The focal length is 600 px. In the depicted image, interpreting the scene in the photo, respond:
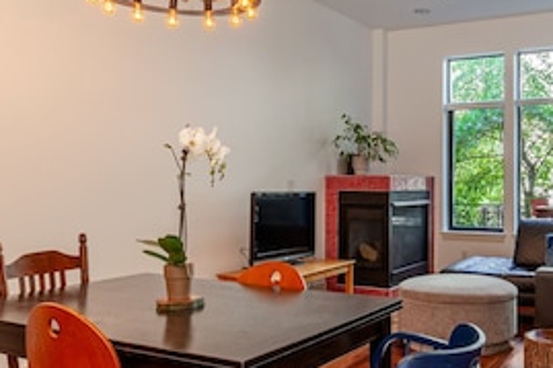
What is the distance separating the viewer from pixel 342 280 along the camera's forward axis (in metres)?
6.08

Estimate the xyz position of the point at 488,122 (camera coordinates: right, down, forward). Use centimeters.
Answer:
(244, -71, 656)

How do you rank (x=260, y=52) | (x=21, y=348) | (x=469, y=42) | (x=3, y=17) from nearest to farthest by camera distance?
(x=21, y=348) → (x=3, y=17) → (x=260, y=52) → (x=469, y=42)

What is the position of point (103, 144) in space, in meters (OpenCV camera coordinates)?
(-1.08, -0.26, 4.24)

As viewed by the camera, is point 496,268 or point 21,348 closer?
point 21,348

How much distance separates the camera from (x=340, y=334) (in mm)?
2016

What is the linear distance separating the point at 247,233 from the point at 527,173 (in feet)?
10.4

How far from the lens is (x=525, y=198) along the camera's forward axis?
246 inches

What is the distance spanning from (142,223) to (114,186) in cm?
34

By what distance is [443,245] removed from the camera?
6807 millimetres

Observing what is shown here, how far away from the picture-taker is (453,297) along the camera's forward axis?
13.4 feet

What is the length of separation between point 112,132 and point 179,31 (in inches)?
38.9

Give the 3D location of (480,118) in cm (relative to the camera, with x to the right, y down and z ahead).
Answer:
(236, -76, 663)

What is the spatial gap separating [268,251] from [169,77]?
65.4 inches

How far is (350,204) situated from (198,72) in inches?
87.4

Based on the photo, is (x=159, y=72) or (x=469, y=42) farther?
(x=469, y=42)

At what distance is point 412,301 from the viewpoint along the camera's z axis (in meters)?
4.27

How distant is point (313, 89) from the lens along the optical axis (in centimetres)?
616

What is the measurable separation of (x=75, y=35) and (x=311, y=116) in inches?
103

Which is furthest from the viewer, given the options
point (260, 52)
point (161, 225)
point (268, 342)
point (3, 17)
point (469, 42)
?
point (469, 42)

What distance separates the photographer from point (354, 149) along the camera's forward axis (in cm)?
674

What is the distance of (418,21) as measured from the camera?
22.0ft
